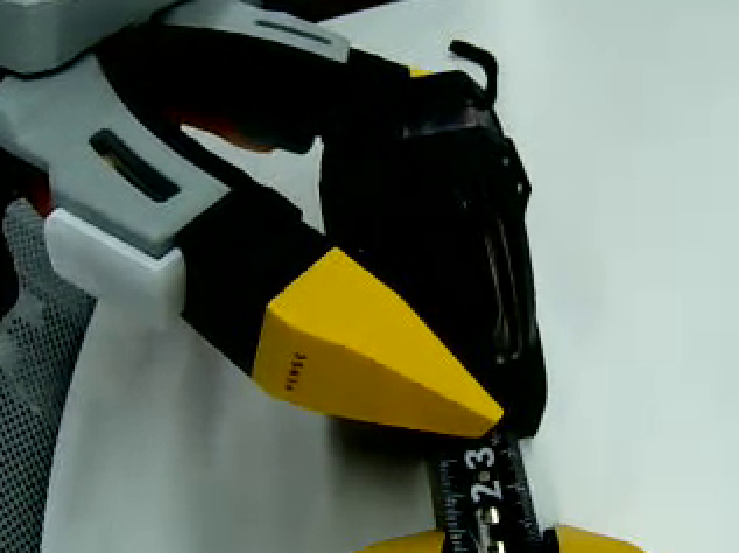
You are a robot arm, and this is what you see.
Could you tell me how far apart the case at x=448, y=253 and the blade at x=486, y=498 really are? 60 millimetres
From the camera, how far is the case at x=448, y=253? 116 millimetres
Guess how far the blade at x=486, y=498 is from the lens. 109 millimetres
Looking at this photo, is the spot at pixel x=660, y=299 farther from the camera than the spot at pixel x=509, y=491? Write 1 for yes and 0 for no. 1
